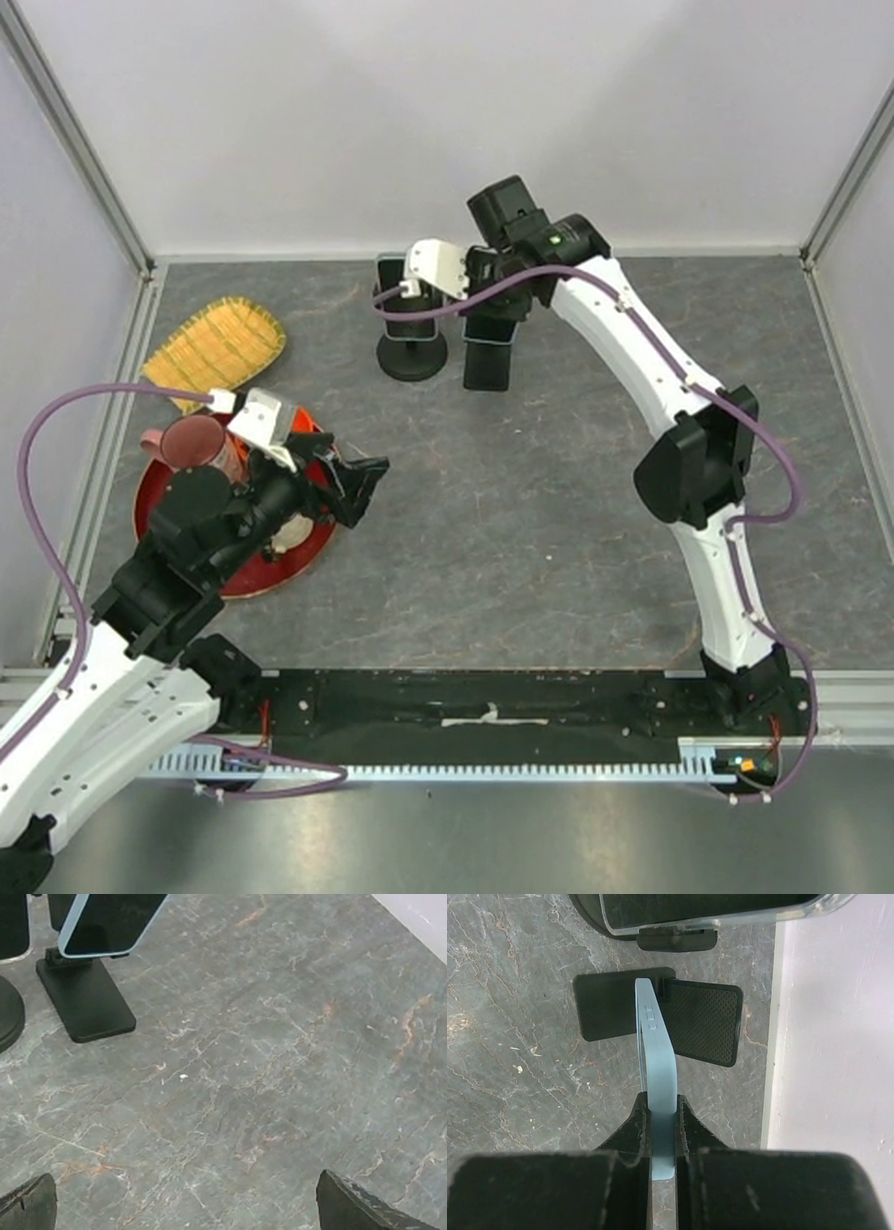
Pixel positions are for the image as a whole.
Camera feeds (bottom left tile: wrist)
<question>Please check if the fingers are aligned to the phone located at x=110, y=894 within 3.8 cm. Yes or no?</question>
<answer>no</answer>
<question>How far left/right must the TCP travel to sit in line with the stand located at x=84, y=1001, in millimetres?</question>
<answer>Around 108 mm left.</answer>
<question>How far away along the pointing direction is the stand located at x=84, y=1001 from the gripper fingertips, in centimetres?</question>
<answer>The stand located at x=84, y=1001: 34.7 cm.</answer>
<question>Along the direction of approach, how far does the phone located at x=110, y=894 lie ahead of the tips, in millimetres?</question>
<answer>It's 301 mm.</answer>
